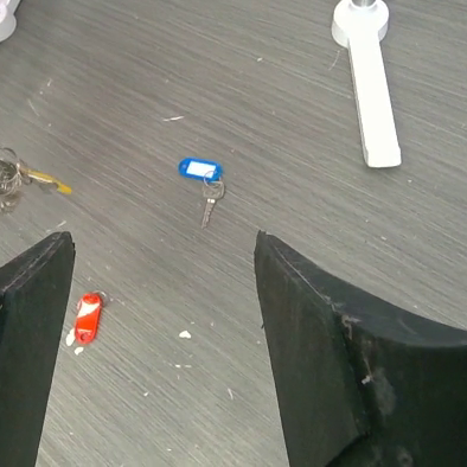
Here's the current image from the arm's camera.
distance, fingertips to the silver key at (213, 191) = 340 millimeters
